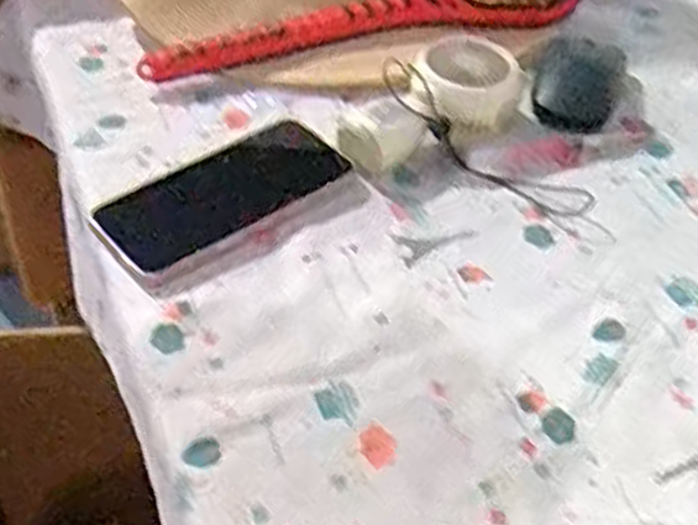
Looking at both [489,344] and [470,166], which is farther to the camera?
[470,166]

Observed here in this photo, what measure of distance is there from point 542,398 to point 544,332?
0.046 m

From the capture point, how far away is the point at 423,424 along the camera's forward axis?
1.493 feet

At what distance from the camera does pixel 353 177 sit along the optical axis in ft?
1.897

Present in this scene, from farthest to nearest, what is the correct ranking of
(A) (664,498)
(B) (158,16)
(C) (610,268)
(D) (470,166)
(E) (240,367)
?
1. (B) (158,16)
2. (D) (470,166)
3. (C) (610,268)
4. (E) (240,367)
5. (A) (664,498)

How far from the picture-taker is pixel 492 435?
0.452m

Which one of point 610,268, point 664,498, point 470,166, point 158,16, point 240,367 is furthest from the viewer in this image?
point 158,16

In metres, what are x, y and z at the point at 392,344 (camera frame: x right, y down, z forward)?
(0.023, 0.043, 0.493)

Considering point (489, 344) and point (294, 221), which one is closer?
point (489, 344)

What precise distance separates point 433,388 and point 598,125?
263mm

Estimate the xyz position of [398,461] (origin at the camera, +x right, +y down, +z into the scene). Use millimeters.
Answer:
(23, 94, 437)

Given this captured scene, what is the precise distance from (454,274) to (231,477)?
0.183m

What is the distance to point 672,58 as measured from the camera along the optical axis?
72.0 centimetres

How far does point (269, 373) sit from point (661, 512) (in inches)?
7.76

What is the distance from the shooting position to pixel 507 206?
0.582 metres

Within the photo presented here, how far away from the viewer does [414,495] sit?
0.424m

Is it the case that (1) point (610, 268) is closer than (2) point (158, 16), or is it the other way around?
(1) point (610, 268)

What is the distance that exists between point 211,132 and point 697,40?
0.393 metres

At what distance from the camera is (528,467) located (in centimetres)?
43.8

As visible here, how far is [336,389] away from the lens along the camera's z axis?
0.467 meters

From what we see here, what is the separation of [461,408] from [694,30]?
0.442 metres

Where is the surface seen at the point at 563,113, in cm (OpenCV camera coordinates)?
(14.7, -10.2, 64.3)

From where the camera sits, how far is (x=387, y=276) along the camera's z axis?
1.738 feet
